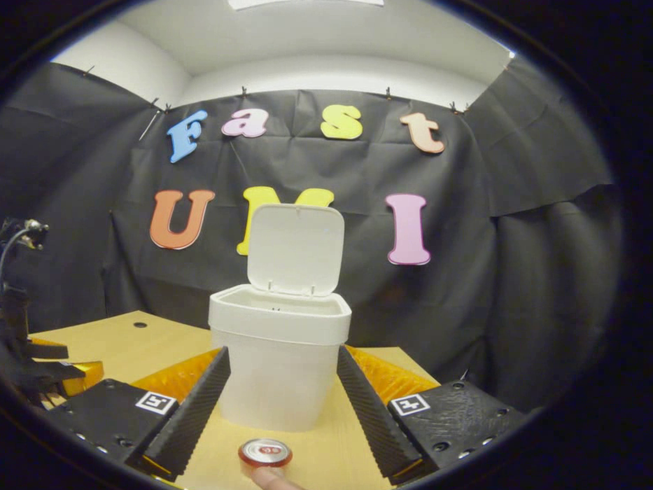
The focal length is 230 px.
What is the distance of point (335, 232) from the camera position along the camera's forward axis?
44.9cm

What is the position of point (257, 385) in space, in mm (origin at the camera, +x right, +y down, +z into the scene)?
(-90, 233, 253)

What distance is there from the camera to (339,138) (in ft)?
2.952

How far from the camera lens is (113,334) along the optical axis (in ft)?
1.395

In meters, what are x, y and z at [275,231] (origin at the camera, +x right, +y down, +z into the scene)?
(-0.104, -0.032, 0.449)

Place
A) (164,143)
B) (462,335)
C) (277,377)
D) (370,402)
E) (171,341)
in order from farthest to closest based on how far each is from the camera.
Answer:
(164,143) → (462,335) → (171,341) → (277,377) → (370,402)

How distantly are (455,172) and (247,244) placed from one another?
949 mm

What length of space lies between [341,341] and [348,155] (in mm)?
848

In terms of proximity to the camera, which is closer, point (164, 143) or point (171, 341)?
point (171, 341)

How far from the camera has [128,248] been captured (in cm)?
72.1

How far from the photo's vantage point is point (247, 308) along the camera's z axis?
25.7cm

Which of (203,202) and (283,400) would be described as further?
(203,202)

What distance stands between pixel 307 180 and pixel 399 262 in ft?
1.647

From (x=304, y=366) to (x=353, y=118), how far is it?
1108 millimetres

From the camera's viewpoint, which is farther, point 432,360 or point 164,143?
point 164,143

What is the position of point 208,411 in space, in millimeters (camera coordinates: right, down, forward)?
(-56, 98, 71)

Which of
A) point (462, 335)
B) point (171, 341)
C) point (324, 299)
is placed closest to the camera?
point (324, 299)

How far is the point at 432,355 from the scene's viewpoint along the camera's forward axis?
28.84 inches

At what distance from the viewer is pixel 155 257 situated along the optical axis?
743 mm

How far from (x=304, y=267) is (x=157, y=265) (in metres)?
0.721

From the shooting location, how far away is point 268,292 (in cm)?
43.8

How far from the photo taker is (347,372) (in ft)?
0.400

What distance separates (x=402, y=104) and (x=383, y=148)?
1.355ft
